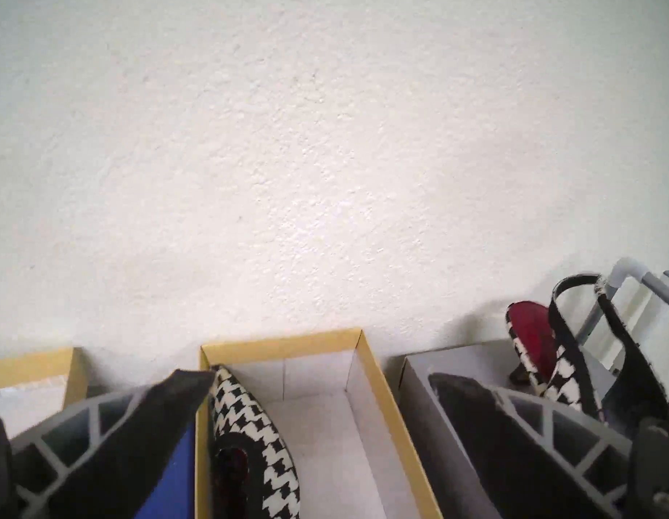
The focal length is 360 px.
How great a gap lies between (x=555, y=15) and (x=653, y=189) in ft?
0.800

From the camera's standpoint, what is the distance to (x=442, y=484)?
23.8cm

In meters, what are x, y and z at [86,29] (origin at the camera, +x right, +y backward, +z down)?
(-0.132, -0.164, -0.126)

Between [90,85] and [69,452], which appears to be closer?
[69,452]

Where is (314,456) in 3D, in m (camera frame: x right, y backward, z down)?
(-0.017, -0.306, 0.181)

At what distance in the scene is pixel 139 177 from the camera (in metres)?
0.213

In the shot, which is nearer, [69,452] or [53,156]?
[69,452]

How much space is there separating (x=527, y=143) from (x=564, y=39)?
3.21 inches

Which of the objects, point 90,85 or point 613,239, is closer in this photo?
point 90,85

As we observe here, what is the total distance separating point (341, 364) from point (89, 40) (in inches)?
12.34

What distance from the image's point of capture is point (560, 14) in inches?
8.73

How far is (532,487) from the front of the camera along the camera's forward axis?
6.4 cm

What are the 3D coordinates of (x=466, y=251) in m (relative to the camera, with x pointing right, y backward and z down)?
(0.119, -0.316, -0.008)

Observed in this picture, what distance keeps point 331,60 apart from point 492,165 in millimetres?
149

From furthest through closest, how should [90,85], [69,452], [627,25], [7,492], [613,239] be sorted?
[613,239] > [627,25] > [90,85] > [69,452] > [7,492]

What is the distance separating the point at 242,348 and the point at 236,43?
22.2 centimetres

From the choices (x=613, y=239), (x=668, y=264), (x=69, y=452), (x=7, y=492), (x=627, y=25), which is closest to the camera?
(x=7, y=492)

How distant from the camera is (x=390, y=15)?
0.662 feet

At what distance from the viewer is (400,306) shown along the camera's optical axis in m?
0.332

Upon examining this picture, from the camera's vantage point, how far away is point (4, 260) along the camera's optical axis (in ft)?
0.696

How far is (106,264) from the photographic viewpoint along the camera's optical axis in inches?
9.31

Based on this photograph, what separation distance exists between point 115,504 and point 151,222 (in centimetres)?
20.0

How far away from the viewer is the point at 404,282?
0.317 metres
